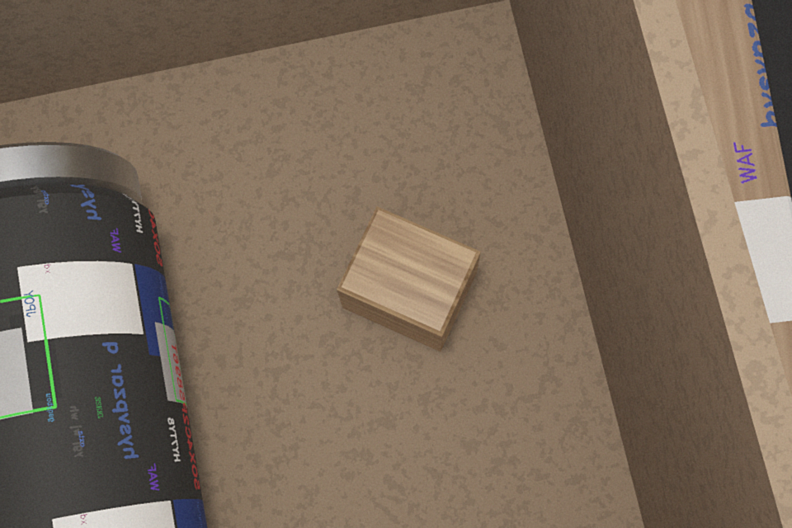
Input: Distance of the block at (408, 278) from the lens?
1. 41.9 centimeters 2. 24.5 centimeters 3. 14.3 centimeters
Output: 1
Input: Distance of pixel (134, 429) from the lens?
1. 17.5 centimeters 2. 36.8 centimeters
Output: 2
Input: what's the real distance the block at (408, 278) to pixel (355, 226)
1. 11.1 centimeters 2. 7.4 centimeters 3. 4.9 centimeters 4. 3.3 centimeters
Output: 3
